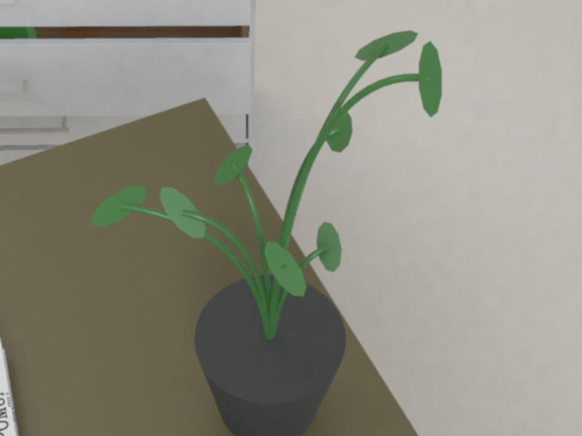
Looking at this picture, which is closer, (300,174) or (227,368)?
(300,174)

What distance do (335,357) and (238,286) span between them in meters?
0.09

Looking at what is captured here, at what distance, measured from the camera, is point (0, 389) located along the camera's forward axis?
0.80 m

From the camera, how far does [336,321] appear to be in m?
0.76

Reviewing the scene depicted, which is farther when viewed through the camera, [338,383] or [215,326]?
[338,383]

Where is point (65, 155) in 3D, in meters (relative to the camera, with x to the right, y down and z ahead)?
(-0.193, -0.053, 0.965)

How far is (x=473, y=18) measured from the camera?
2482mm

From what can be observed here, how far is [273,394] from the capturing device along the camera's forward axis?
2.382 ft

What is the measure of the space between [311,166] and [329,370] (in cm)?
18.4

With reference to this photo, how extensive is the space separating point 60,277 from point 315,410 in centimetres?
24.1

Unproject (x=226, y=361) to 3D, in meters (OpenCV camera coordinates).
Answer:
(-0.042, 0.094, 0.740)

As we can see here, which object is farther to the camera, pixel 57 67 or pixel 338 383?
pixel 57 67

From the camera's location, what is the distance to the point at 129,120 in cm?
195.3

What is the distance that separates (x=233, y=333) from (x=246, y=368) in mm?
28

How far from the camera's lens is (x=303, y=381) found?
73.3 cm

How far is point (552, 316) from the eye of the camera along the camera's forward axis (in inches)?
78.82

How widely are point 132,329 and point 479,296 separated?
49.31 inches

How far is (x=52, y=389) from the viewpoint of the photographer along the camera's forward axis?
82.5 centimetres

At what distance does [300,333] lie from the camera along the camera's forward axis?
0.76 meters

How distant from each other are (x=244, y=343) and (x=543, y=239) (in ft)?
4.76

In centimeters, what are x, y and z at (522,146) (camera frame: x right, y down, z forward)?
(46.2, -14.3, 225.2)

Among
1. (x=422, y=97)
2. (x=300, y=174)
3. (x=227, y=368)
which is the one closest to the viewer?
(x=422, y=97)

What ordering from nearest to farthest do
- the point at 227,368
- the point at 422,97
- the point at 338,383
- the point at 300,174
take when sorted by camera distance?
the point at 422,97 → the point at 300,174 → the point at 227,368 → the point at 338,383
